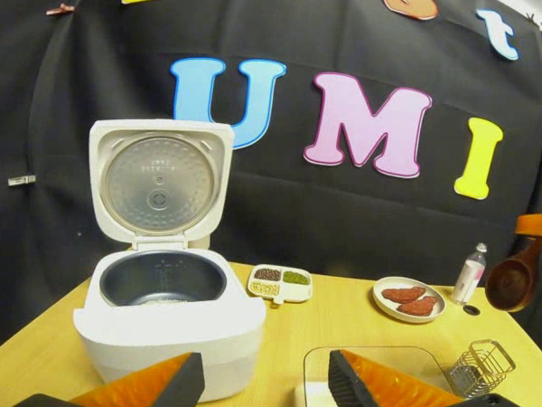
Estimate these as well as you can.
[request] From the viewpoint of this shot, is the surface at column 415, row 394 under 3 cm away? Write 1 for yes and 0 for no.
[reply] 0
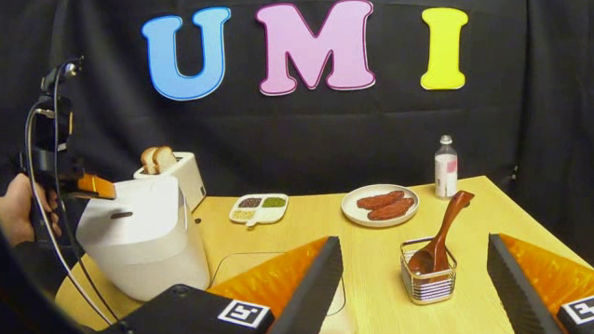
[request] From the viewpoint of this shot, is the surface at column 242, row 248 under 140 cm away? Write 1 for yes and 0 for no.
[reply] 1
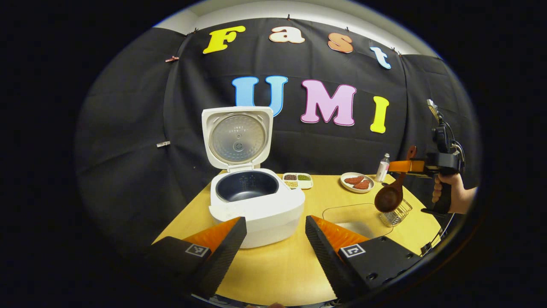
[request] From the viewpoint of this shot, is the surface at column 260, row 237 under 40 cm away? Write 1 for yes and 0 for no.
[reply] 1
